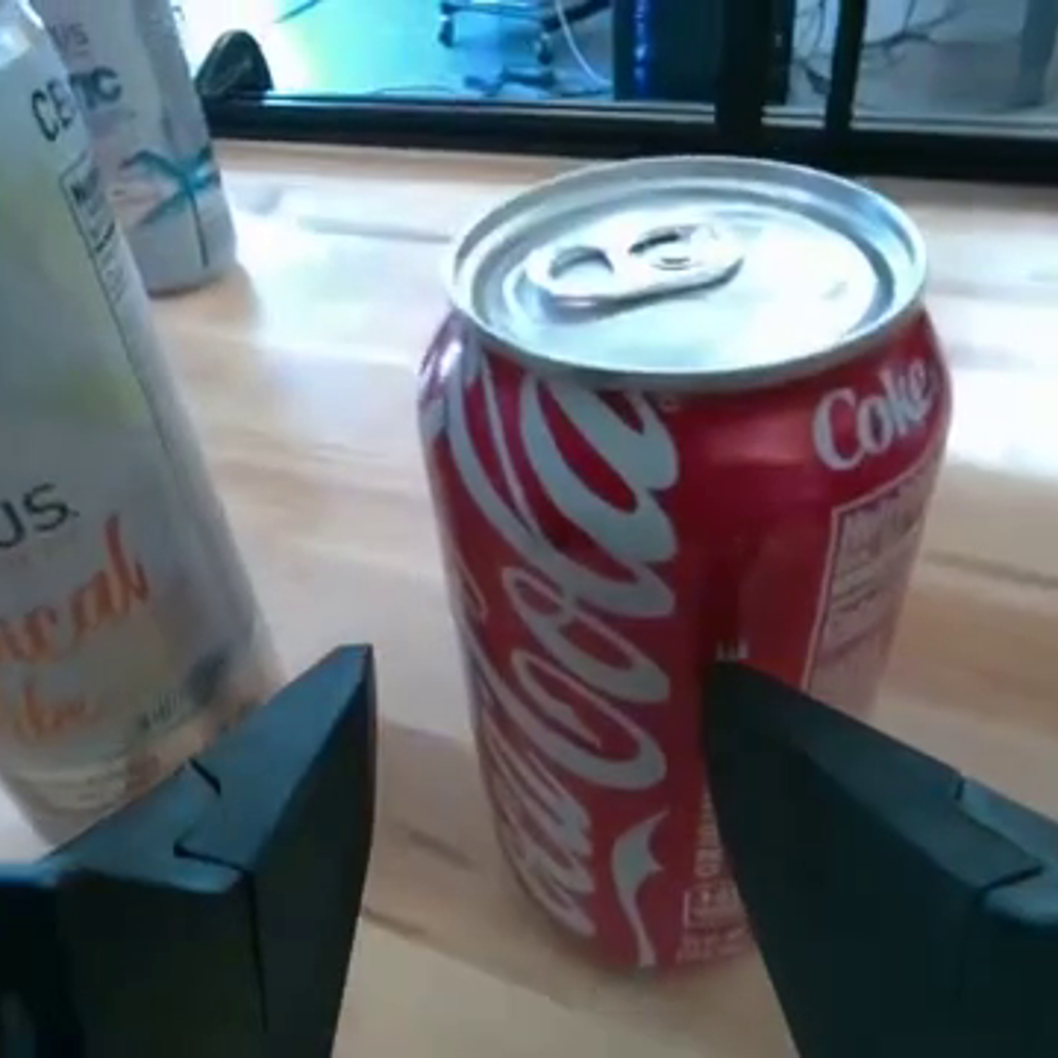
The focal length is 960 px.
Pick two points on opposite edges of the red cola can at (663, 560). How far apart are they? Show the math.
Real size ≈ 5.6 cm
Opposite edges: (452, 598), (923, 514)
Apparent size = √((923 - 452)² + (598 - 514)²) = 478 px
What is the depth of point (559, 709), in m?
0.120
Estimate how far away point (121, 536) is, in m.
0.138
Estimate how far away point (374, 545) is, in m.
0.263
